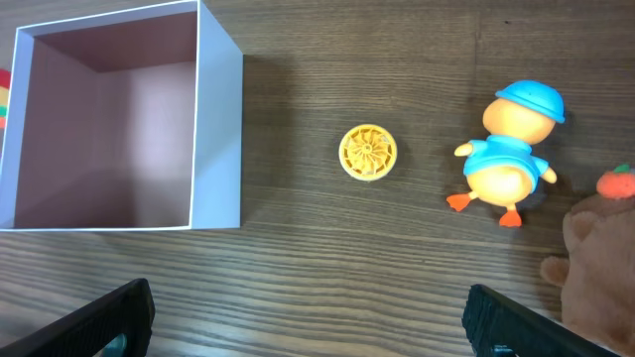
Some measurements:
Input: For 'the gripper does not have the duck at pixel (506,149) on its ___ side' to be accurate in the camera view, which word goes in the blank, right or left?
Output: Left.
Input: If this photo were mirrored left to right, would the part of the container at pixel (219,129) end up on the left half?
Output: No.
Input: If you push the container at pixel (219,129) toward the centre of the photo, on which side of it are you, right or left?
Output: Left.
